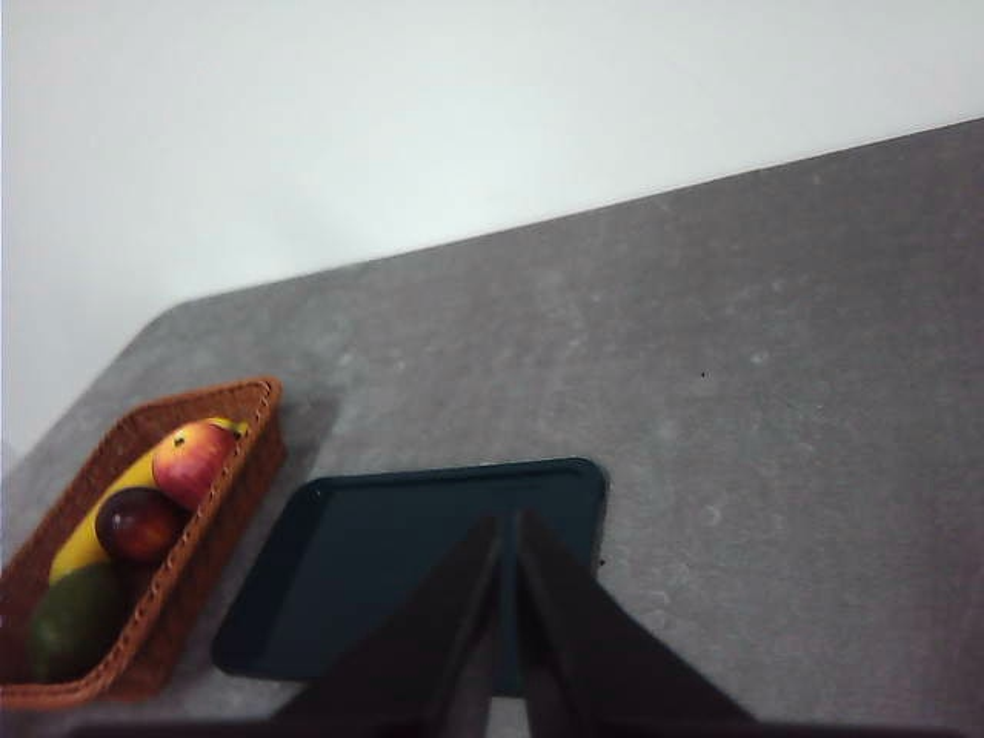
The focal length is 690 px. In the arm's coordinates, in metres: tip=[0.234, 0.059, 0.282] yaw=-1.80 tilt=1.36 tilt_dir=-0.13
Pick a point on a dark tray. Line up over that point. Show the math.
Dark tray: pixel (408, 561)
Spot straight below the gripper: below the picture
Offset right in the picture ≈ -0.179 m
Offset up in the picture ≈ 0.234 m
Picture right, in the arm's axes = (cos(yaw), sin(yaw)) = (cos(-1.80), sin(-1.80)) = (-0.227, -0.974)
Picture up, in the arm's axes = (-sin(yaw), cos(yaw)) = (0.974, -0.227)
Move = offset right × picture right + offset up × picture up = -0.179 × (-0.227, -0.974) + 0.234 × (0.974, -0.227) = (0.269, 0.121) m
Target = tip + move = (0.234, 0.059) + (0.269, 0.121) = (0.503, 0.180) m
Distance to move = √(0.269² + 0.121²) = 0.295 m
Lined up before the move (within 0.02 m)? 0.295 ≥ 0.02, so no
